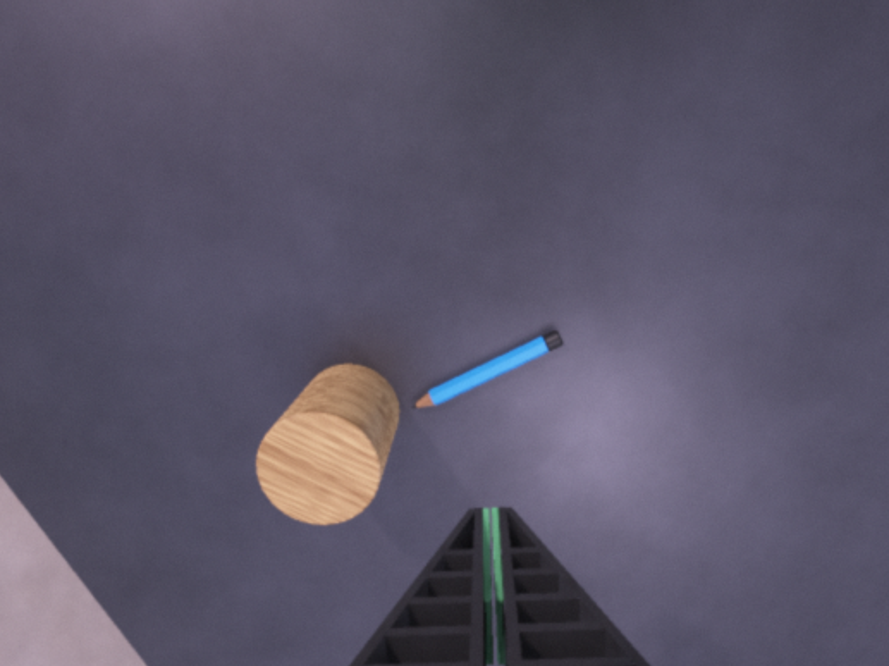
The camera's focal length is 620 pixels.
TCP to the pencil seen at (492,369) along tool axis (millimeters): 176
the spot at (36,147) gripper-relative location (millimeters): 215 left, 110 up, 178 forward
closer to gripper tips (the cylinder seen at (331,446), the spot at (537,274)): cylinder seen at (331,446)
sideways and up-down gripper shift to the pencil seen at (492,369) (millimeters): 4 right, 1 up
